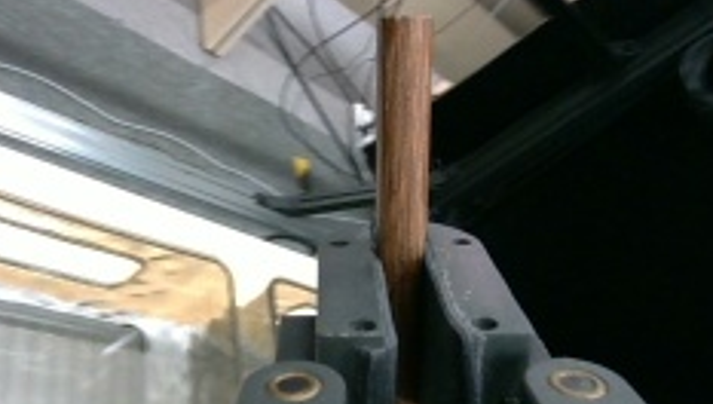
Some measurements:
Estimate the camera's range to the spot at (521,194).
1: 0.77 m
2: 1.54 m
2
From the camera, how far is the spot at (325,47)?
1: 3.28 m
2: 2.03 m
2
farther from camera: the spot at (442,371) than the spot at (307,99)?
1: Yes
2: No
2
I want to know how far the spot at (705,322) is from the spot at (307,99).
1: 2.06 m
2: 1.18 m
2
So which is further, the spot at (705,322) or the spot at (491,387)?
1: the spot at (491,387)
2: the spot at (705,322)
2
